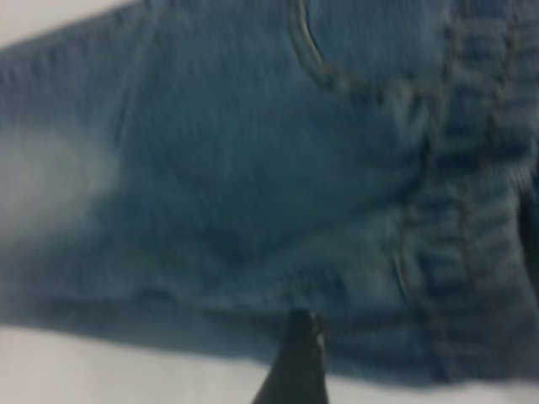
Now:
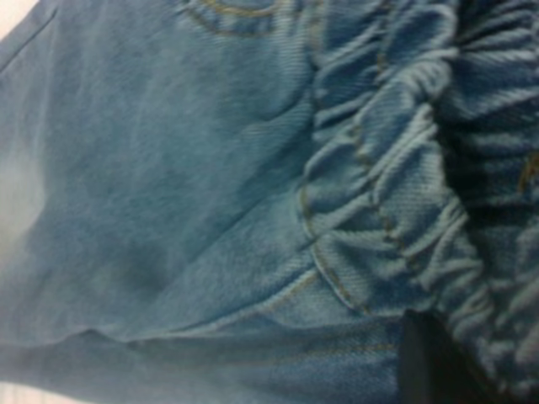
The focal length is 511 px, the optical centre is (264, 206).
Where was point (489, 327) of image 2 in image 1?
on the gripper
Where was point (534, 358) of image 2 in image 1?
on the gripper
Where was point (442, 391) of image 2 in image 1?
on the gripper
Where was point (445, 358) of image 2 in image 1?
on the gripper
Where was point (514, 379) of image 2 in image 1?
on the gripper
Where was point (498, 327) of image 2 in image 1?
on the gripper
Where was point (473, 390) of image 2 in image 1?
on the gripper
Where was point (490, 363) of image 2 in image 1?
on the gripper
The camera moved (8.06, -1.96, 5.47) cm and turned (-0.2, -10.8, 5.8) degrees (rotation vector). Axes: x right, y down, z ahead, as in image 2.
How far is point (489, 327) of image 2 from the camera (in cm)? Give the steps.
Match in image 1: it moves with the camera, so can't triangulate
Depth ~ 11.6 cm
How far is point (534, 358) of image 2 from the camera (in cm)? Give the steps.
Match in image 1: it moves with the camera, so can't triangulate
Depth ~ 9.9 cm
